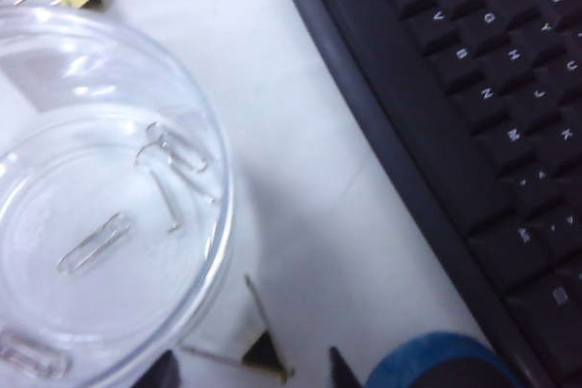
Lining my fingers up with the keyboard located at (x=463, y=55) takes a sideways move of 74 mm right.
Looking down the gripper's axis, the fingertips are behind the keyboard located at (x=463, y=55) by 121 mm.
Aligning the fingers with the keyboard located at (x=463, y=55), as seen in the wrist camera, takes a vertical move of 31 mm up.
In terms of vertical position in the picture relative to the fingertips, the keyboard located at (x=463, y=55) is further up.
